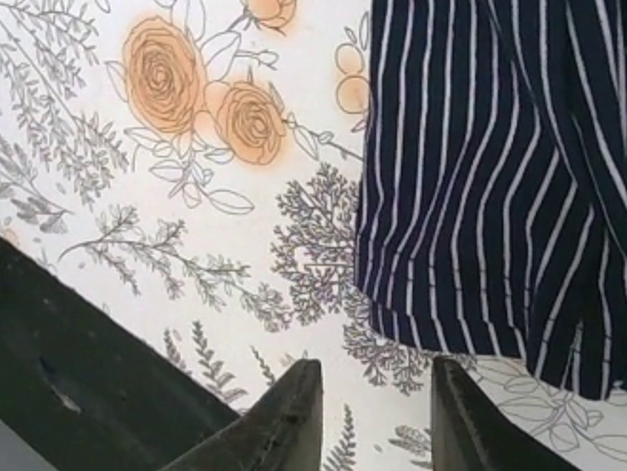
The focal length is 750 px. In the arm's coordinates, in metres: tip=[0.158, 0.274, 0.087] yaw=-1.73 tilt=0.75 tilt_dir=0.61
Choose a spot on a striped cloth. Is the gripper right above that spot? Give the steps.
Striped cloth: at (586, 111)
Going straight down, the gripper lands at: (481, 300)
Error right in the picture ≈ 0.025 m
Error up in the picture ≈ 0.050 m
Picture right, in the arm's axes = (cos(yaw), sin(yaw)) = (cos(-1.73), sin(-1.73)) = (-0.159, -0.987)
Picture up, in the arm's axes = (-sin(yaw), cos(yaw)) = (0.987, -0.159)
Move = error right × picture right + error up × picture up = 0.025 × (-0.159, -0.987) + 0.050 × (0.987, -0.159) = (0.045, -0.033) m
Target = tip + move = (0.158, 0.274) + (0.045, -0.033) = (0.203, 0.241) m
Distance to move = √(0.045² + (-0.033)²) = 0.056 m
Lined up (within 0.02 m)? 0.056 ≥ 0.02, so no
